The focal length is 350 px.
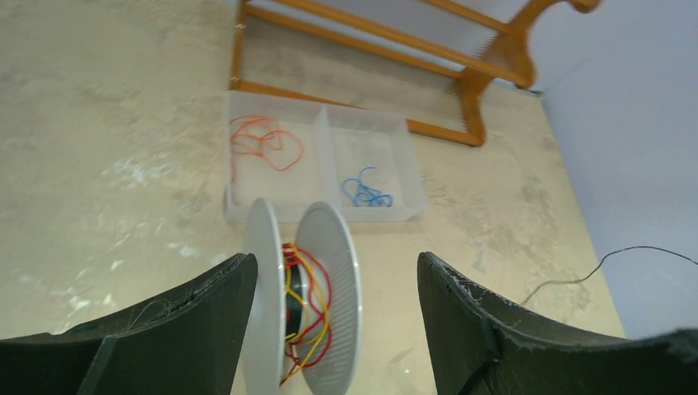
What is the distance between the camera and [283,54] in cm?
61.4

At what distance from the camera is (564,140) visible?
899 millimetres

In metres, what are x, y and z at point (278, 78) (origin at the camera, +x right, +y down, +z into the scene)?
(-0.126, -0.204, 0.589)

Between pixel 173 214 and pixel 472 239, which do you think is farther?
pixel 472 239

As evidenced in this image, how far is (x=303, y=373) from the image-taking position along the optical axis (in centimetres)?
39.0

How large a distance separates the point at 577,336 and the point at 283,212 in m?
0.432

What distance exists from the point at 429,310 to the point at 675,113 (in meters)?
0.862

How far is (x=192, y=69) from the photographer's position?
0.529 metres

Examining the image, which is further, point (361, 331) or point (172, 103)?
point (172, 103)

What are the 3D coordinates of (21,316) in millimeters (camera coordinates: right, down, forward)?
(-324, 113, 342)

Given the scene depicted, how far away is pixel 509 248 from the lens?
66.4 centimetres

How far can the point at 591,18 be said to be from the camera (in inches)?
29.35

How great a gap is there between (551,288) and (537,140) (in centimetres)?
36.8

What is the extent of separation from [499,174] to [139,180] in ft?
2.116

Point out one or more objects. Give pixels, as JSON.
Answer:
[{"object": "wound wires", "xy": [300, 296]}]

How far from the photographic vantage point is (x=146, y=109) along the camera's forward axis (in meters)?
0.474

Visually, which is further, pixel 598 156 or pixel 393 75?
pixel 598 156

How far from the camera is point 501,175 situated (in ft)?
2.419
